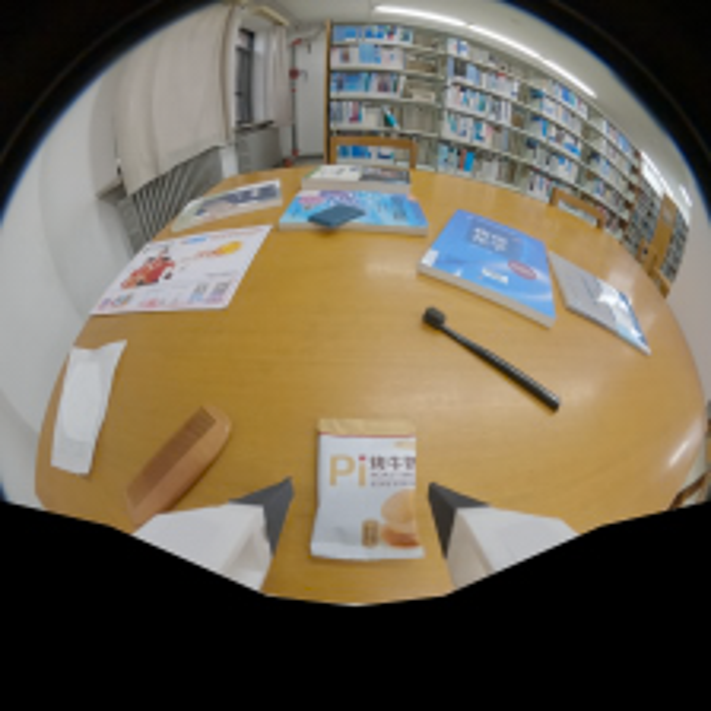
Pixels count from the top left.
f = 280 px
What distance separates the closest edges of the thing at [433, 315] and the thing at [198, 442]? 20.7cm
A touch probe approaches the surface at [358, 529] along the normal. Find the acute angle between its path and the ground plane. 83°
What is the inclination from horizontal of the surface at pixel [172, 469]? 2°
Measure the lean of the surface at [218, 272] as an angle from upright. 90°
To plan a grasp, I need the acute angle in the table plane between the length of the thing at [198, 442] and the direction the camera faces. 36°
